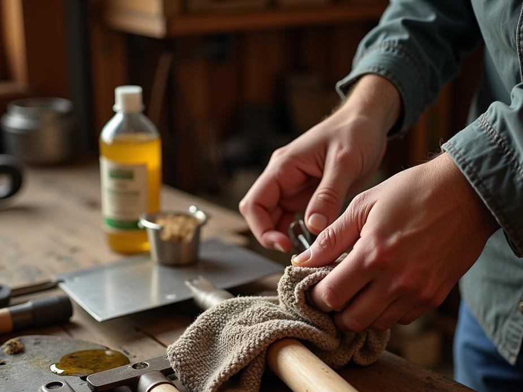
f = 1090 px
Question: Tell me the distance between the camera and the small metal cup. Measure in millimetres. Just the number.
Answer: 1149

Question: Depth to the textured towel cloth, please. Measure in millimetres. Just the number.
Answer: 928

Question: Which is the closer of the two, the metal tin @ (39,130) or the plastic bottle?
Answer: plastic bottle

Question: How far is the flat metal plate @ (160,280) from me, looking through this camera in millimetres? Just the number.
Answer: 1127

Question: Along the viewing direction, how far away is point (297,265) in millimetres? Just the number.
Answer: 976

